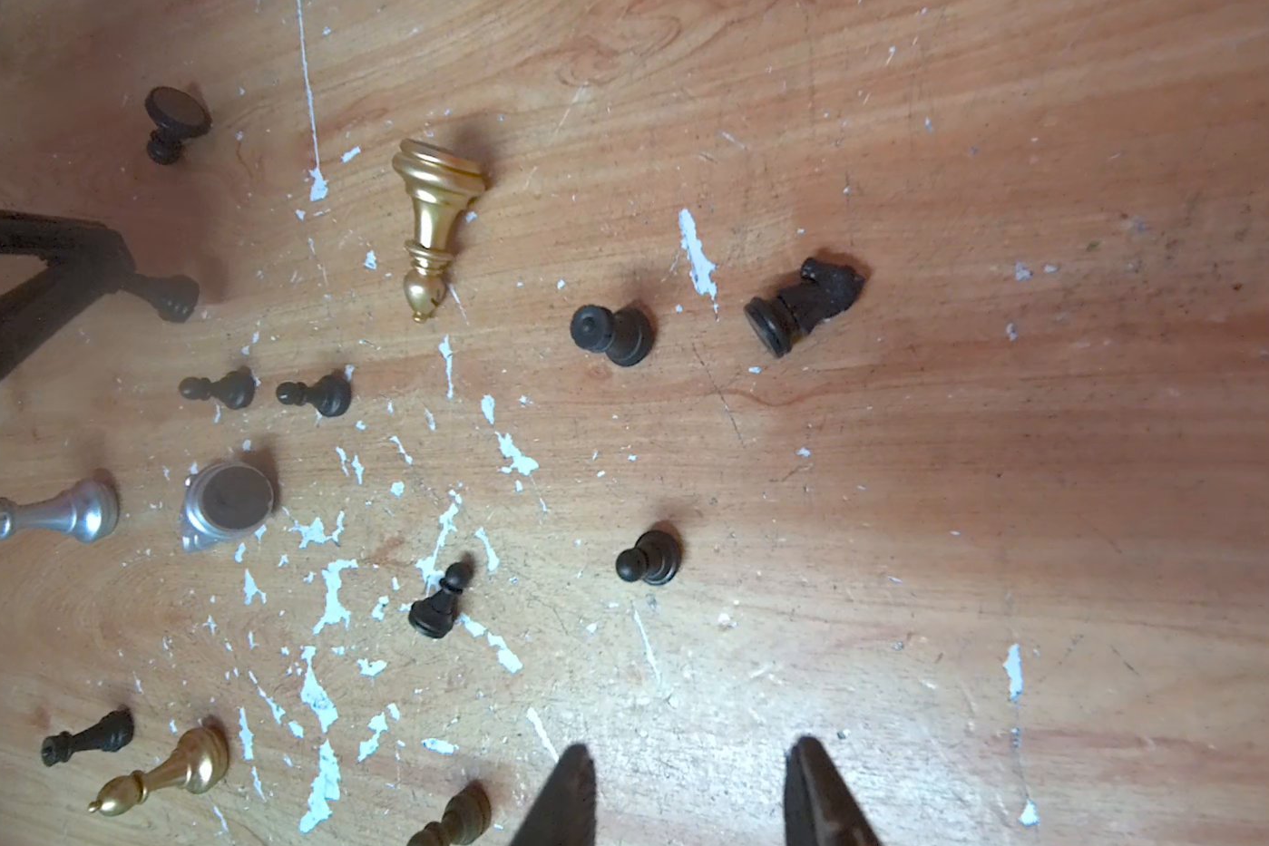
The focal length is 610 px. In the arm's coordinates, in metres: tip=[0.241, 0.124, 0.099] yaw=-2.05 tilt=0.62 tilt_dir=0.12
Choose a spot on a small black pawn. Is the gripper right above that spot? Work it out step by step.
Small black pawn: pixel (608, 333)
Where the gripper would land: (812, 629)
Error right in the image ≈ -0.052 m
Error up in the image ≈ 0.079 m
Image right, in the arm's axes = (cos(yaw), sin(yaw)) = (cos(-2.05), sin(-2.05)) = (-0.461, -0.887)
Image up, in the arm's axes = (-sin(yaw), cos(yaw)) = (0.887, -0.461)
Move = error right · image right + error up · image up = -0.052 · (-0.461, -0.887) + 0.079 · (0.887, -0.461) = (0.094, 0.010) m
Target = tip + move = (0.241, 0.124) + (0.094, 0.010) = (0.335, 0.134) m
Length of the move = √(0.094² + 0.010²) = 0.095 m
Lined up (within 0.02 m)? 0.095 ≥ 0.02, so no
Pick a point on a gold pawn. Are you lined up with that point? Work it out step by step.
Gold pawn: pixel (197, 763)
Where the gripper would land: (812, 629)
Error right in the image ≈ -0.260 m
Error up in the image ≈ -0.077 m
Image right, in the arm's axes = (cos(yaw), sin(yaw)) = (cos(-2.05), sin(-2.05)) = (-0.461, -0.887)
Image up, in the arm's axes = (-sin(yaw), cos(yaw)) = (0.887, -0.461)
Move = error right · image right + error up · image up = -0.260 · (-0.461, -0.887) + (-0.077) · (0.887, -0.461) = (0.052, 0.266) m
Target = tip + move = (0.241, 0.124) + (0.052, 0.266) = (0.293, 0.390) m
Length of the move = √(0.052² + 0.266²) = 0.271 m
Lined up (within 0.02 m)? 0.271 ≥ 0.02, so no
